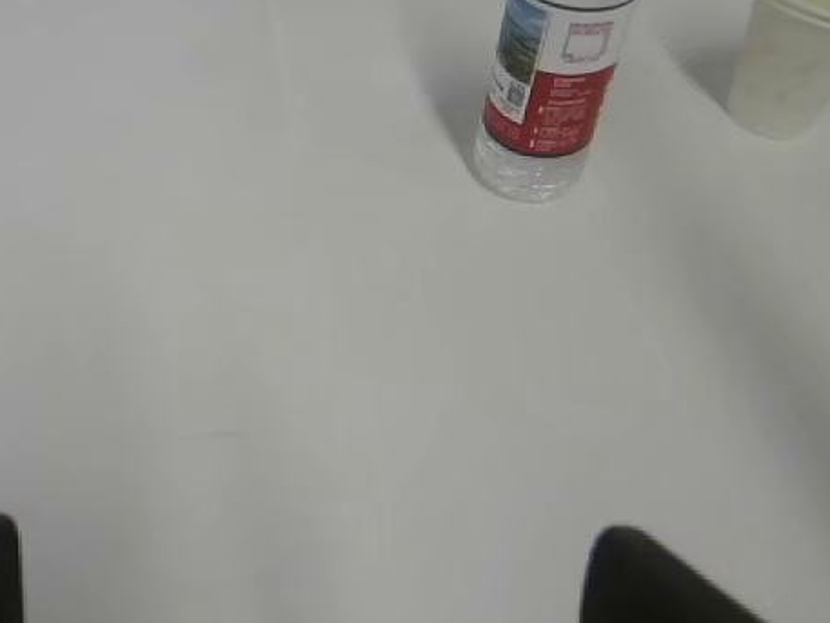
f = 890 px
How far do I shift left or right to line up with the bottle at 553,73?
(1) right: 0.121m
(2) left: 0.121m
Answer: 1
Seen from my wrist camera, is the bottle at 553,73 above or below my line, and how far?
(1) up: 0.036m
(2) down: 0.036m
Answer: 1
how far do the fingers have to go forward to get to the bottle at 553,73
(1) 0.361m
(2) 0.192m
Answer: 1
